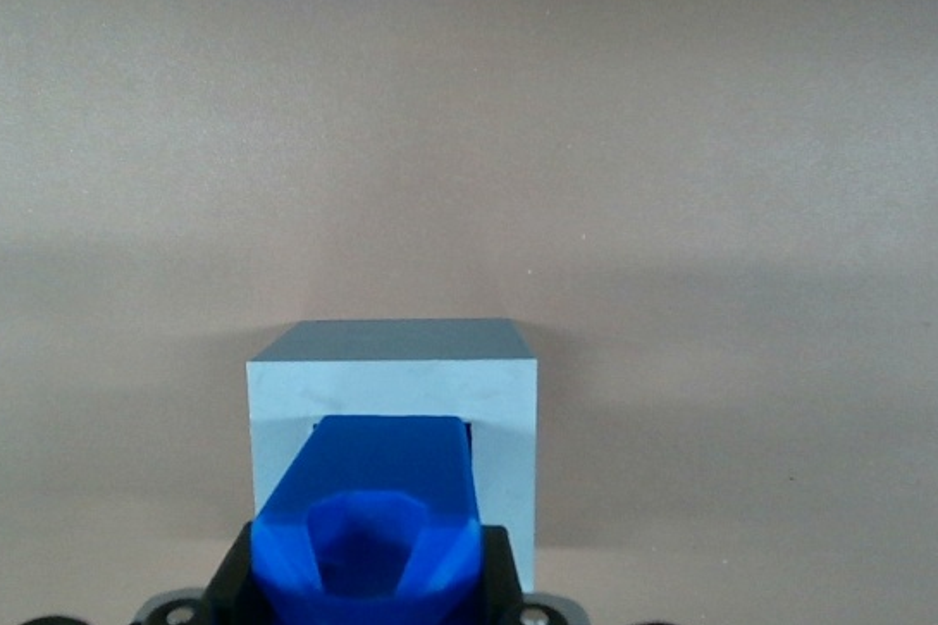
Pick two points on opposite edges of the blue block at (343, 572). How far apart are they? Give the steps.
Physical size ≈ 4.3 cm
Endpoints: (255, 572), (479, 572)
Size in pixels = 479 - 255 = 224 px
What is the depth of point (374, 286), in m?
0.279
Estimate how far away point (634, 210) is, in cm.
27.3
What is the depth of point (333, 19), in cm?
26.2
